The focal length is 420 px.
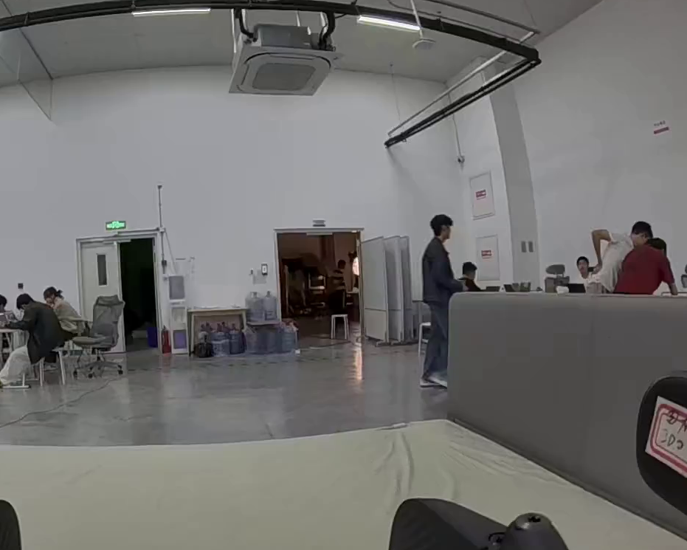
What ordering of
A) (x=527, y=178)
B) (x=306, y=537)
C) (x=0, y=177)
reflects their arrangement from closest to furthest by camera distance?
(x=306, y=537)
(x=0, y=177)
(x=527, y=178)

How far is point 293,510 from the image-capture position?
37.27 inches

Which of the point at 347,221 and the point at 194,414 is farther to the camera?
the point at 347,221

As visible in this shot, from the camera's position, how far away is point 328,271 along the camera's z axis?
8.357 meters

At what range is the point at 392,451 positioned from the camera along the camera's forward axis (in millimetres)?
1357

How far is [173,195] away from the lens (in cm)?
677.6

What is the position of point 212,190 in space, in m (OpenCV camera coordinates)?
(-2.233, -1.521, 7.024)

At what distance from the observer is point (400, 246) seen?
23.480 feet

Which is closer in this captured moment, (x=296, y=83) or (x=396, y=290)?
(x=296, y=83)

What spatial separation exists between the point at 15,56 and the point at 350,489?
7060 millimetres

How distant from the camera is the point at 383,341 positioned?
7.222 meters

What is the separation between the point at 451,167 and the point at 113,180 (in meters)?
6.652

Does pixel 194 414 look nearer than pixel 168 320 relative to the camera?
Yes

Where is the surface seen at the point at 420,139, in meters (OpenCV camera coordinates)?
(1.690, -2.734, 8.507)

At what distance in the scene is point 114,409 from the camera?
3350mm

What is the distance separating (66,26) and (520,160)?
825.7 centimetres

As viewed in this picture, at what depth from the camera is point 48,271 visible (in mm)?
5868

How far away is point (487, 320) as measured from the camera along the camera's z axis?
4.831ft

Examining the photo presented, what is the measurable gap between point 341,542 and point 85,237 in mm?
7017

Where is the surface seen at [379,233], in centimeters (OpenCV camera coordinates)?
(70.3, -77.7, 806.9)

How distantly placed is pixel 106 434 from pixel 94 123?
19.840 ft

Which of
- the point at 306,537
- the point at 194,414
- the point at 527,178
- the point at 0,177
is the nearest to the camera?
the point at 306,537

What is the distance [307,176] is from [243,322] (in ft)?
9.546
